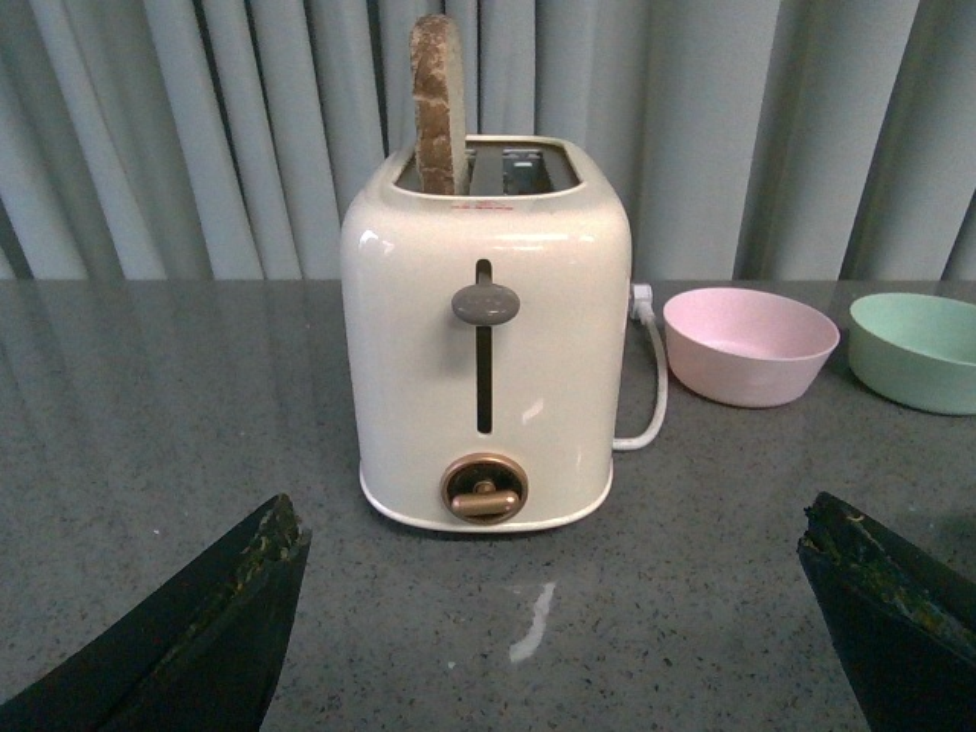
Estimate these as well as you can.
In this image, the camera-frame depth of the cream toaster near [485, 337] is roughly 9.2 in.
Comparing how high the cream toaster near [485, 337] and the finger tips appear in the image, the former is higher.
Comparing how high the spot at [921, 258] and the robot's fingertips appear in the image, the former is higher.
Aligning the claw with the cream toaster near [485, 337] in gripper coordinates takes 0.4 in to the left and 1.4 in down.
